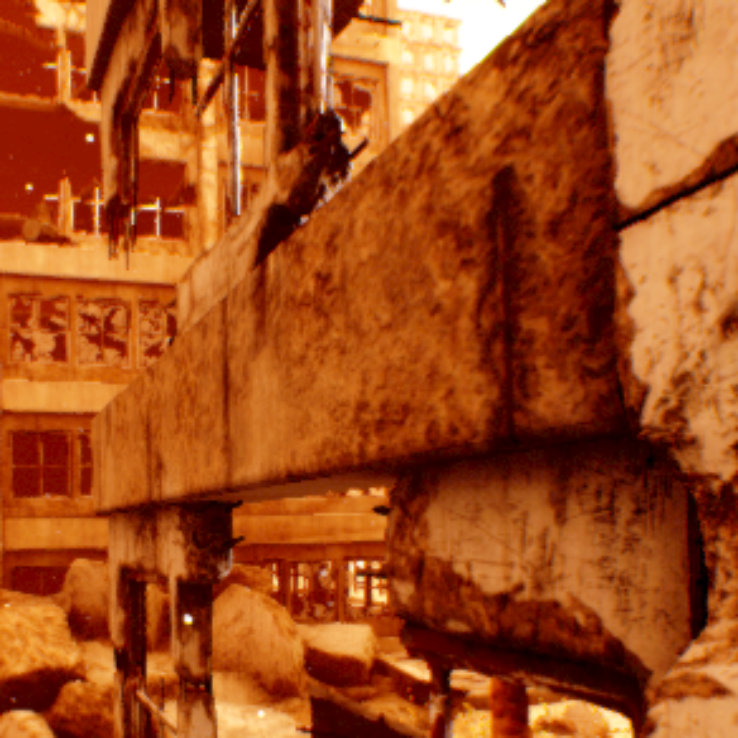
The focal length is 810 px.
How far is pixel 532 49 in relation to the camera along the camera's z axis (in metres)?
1.46

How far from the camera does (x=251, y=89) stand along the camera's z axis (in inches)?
1152

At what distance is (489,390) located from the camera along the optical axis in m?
1.47

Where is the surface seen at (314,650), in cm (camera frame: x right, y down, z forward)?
(-95, 501, 1387)

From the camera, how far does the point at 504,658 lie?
5.30 ft

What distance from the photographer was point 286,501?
62.8 ft

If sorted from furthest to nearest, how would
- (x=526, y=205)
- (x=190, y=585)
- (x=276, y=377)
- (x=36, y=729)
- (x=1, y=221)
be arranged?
(x=1, y=221)
(x=36, y=729)
(x=190, y=585)
(x=276, y=377)
(x=526, y=205)

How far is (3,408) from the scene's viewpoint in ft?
53.6

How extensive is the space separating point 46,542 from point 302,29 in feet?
51.5

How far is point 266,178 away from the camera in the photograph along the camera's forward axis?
280 cm

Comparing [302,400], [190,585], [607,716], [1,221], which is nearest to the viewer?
[302,400]

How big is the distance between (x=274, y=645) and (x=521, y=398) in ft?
39.0

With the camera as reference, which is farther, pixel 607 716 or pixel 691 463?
pixel 607 716

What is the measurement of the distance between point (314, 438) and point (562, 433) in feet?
2.92

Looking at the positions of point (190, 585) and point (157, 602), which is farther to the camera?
point (157, 602)

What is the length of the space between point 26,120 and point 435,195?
81.9 feet

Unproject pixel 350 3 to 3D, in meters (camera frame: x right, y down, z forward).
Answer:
(-0.19, -2.32, 5.85)

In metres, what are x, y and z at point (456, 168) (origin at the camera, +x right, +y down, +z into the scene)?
(0.14, -0.35, 1.62)

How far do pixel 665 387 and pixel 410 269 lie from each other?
2.52 ft

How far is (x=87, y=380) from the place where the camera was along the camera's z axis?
17439 mm

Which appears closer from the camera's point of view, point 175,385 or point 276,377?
point 276,377

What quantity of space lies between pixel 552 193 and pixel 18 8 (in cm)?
3206

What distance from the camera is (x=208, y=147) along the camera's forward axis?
776 inches
